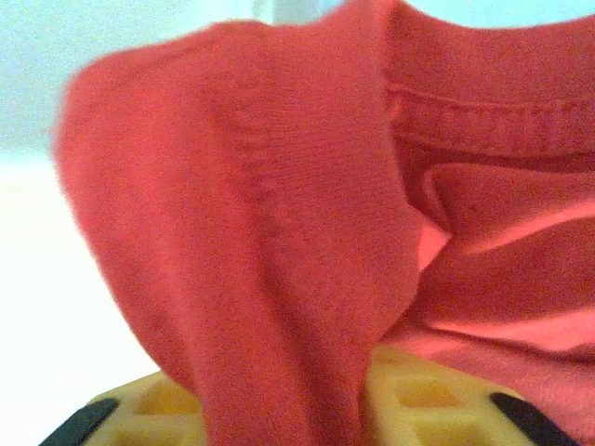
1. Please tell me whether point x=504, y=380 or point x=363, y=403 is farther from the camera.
point x=504, y=380
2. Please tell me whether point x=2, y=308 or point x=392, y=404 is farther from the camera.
point x=2, y=308
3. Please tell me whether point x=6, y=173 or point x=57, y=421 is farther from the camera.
point x=57, y=421
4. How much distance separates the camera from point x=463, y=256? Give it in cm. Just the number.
11.5
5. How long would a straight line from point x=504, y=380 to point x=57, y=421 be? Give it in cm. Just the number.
19.1
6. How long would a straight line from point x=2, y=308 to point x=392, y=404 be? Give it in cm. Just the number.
16.5
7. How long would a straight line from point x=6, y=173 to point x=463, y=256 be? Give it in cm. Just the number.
16.9
